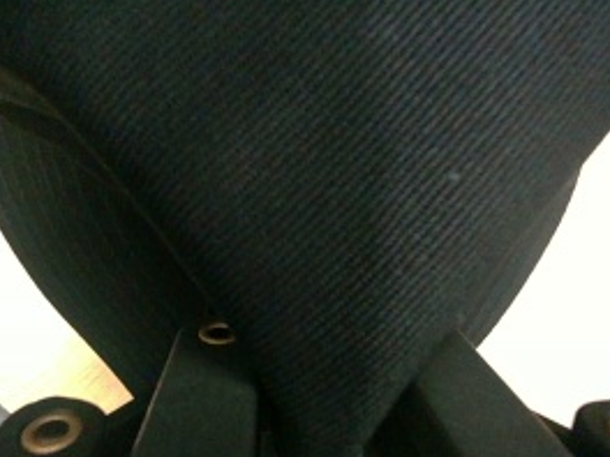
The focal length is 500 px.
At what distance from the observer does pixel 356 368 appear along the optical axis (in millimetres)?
69

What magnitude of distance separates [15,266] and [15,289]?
15 millimetres

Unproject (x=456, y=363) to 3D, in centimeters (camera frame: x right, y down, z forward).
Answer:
(2.2, 2.0, 7.7)

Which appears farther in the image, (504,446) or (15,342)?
(15,342)

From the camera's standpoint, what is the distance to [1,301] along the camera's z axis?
0.296 m

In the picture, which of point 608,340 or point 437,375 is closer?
point 437,375

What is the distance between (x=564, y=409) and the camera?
326 millimetres

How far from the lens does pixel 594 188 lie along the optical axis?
347 mm

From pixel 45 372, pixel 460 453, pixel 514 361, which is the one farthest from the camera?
pixel 514 361

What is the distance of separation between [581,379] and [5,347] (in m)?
0.359

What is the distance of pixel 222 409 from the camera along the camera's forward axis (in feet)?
0.212

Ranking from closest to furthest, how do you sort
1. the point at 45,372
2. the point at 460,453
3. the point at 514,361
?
the point at 460,453 → the point at 45,372 → the point at 514,361

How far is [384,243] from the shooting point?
6.4 cm

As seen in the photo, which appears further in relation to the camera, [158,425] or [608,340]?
[608,340]

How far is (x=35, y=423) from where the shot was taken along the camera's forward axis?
6.0 centimetres

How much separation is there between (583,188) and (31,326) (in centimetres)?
36.4

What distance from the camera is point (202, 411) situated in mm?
63

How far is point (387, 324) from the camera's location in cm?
6.7

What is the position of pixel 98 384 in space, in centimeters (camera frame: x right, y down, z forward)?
(-12.8, 9.7, 29.5)

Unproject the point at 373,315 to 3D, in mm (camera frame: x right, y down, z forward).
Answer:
(9, 11, 66)

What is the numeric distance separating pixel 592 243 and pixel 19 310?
1.204 feet
